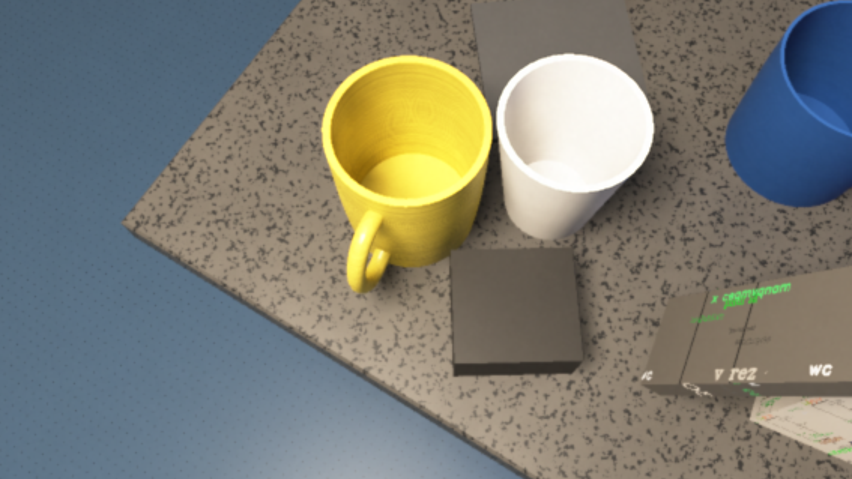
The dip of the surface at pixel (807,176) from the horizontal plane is 88°.
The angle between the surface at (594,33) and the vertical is 90°.
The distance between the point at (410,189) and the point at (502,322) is 11 centimeters.
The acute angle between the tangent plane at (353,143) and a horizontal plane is 88°.
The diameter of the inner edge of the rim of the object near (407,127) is 8 centimeters.
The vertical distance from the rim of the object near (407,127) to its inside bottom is 10 centimeters.
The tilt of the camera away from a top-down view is 20°.
